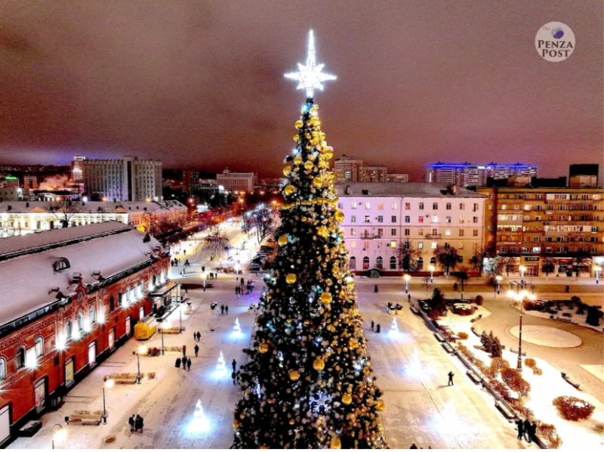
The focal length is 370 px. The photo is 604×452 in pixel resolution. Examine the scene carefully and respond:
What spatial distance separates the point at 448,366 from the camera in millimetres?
26391

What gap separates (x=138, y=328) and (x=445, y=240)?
4205 centimetres

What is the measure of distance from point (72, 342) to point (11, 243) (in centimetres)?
893

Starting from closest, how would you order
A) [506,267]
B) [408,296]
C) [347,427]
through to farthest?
[347,427] < [408,296] < [506,267]

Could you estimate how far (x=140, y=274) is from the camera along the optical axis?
34.5 metres

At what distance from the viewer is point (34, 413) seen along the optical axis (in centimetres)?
2038

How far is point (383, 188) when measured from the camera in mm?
56781

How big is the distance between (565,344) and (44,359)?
37459mm

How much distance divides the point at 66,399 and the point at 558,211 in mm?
64125

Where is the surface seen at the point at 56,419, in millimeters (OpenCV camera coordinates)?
(-13477, 10578, 20328)

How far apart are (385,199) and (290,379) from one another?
45531 millimetres

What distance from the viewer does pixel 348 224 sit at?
5391 cm

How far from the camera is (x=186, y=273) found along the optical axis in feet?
177

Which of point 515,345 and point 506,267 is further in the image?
point 506,267

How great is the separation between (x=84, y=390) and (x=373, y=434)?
20451mm

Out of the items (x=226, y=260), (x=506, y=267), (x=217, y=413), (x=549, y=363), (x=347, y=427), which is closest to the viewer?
(x=347, y=427)

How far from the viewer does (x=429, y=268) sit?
52.1 m

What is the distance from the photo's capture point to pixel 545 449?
17391 mm

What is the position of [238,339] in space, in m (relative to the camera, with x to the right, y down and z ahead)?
(-5.23, 9.42, 30.73)

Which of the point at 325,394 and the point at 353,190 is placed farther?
the point at 353,190

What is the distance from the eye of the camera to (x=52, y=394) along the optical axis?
21.8 meters

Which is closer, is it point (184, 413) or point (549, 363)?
point (184, 413)

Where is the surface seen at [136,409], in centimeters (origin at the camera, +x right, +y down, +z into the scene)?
(-942, 1040, 2106)
